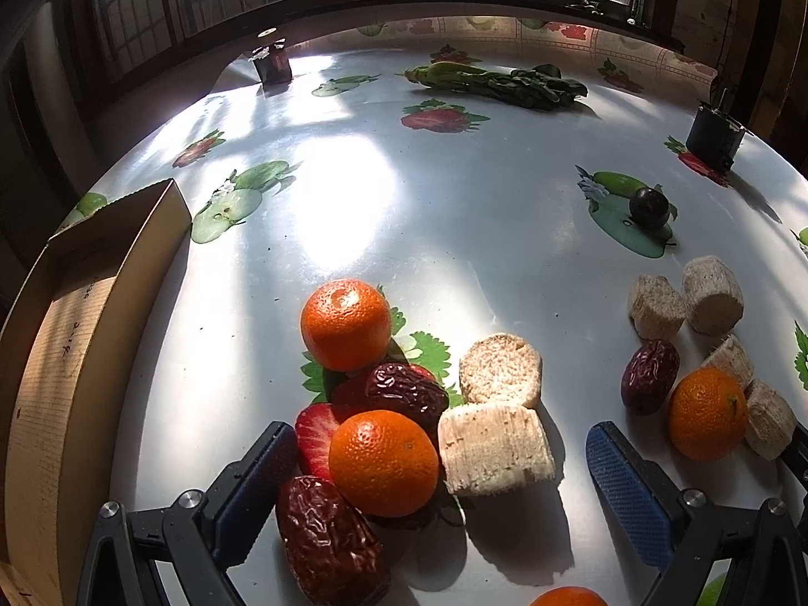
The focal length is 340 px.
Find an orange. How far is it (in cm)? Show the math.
Position in the image: (344, 320)
Opposite edges: (300, 329), (391, 321)
Apparent size = √((391 - 300)² + (329 - 321)²) = 91 px
Actual size ≈ 3.2 cm
Distance from the camera = focal length × actual size / apparent size = 340 × 3.2 / 91 = 12.0 cm
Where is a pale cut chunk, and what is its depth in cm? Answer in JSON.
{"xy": [492, 446], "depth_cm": 8.4}
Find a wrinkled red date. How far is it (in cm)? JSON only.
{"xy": [334, 556], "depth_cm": 6.8}
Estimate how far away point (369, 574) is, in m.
0.07
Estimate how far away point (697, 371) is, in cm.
10.3
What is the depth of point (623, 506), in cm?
7.7
